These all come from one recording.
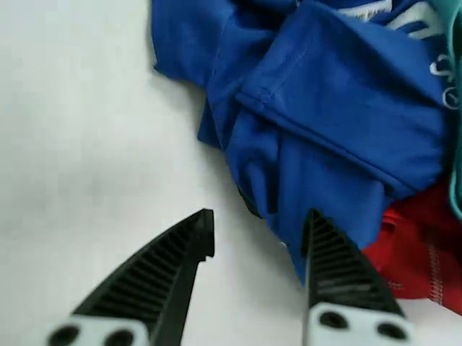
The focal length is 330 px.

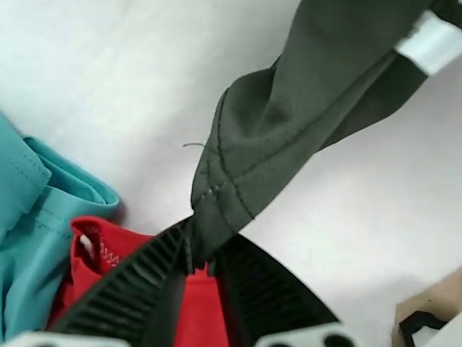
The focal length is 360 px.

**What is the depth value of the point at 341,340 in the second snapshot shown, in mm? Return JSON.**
{"answer_mm": 78}

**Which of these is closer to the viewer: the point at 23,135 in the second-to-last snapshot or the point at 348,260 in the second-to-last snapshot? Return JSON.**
{"answer": "point at 348,260 in the second-to-last snapshot"}

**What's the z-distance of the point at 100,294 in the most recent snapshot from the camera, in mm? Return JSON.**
{"answer_mm": 90}

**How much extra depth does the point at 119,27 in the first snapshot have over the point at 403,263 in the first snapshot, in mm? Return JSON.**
{"answer_mm": 41}

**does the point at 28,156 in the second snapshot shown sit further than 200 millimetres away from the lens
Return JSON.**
{"answer": false}

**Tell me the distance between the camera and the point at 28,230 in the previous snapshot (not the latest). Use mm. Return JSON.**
{"answer_mm": 234}

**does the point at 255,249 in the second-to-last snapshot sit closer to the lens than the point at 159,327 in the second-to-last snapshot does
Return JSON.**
{"answer": false}

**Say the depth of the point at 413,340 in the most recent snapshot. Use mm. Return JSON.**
{"answer_mm": 201}

